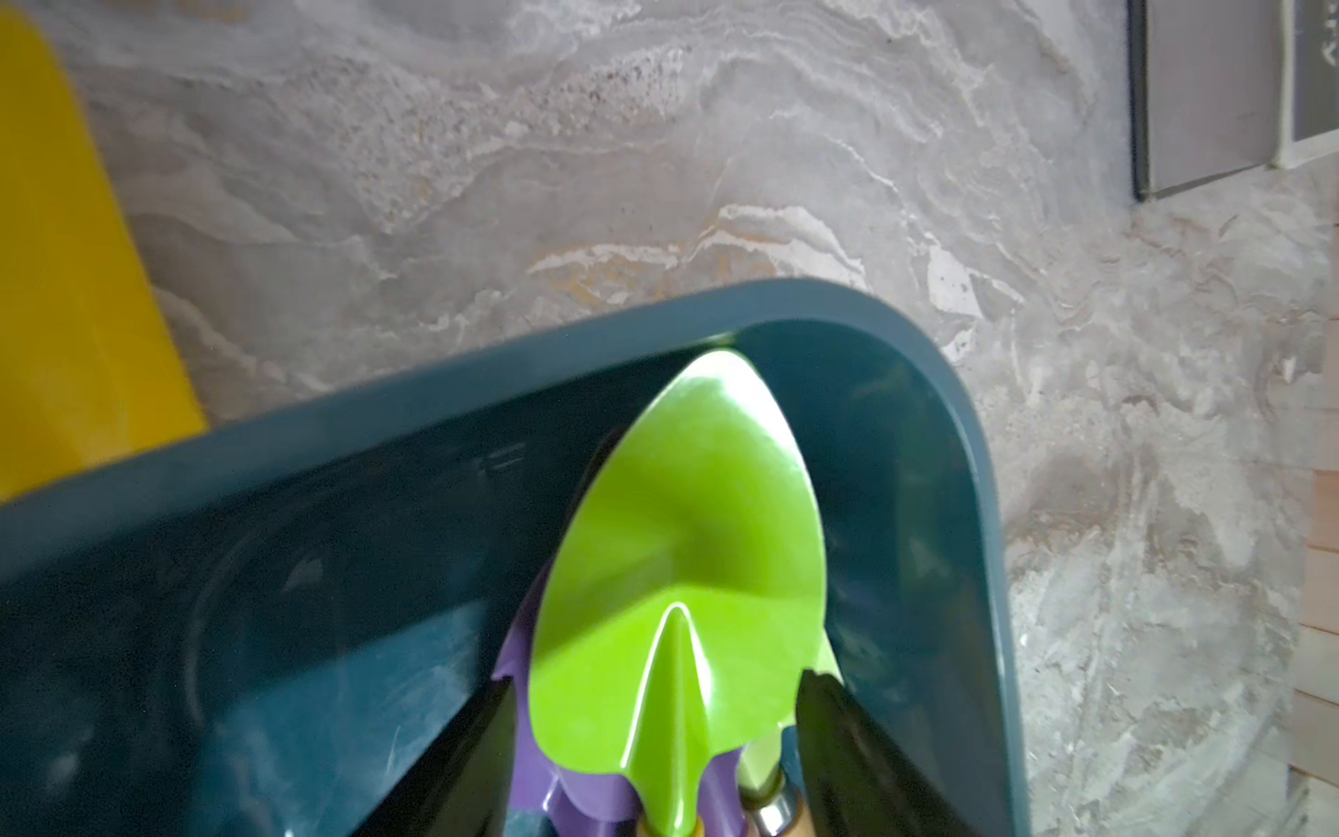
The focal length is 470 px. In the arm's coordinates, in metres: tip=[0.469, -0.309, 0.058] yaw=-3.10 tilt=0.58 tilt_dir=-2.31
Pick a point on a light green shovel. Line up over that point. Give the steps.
Light green shovel: pixel (681, 612)
Going straight down, the gripper lands at: (632, 658)
Offset right in the image: about 0.010 m
Offset up in the image: about 0.010 m
Image right, in the arm's axes = (cos(yaw), sin(yaw)) = (cos(-3.10), sin(-3.10)) = (-0.999, -0.042)
Image up, in the arm's axes = (-sin(yaw), cos(yaw)) = (0.042, -0.999)
Move = offset right * image right + offset up * image up = 0.010 * (-0.999, -0.042) + 0.010 * (0.042, -0.999) = (-0.010, -0.010) m
New position = tip + move = (0.469, -0.309) + (-0.010, -0.010) = (0.459, -0.319) m
Distance to move = sqrt((-0.010)^2 + (-0.010)^2) = 0.014 m
Lined up before moving (within 0.02 m)? 0.014 < 0.02, so yes
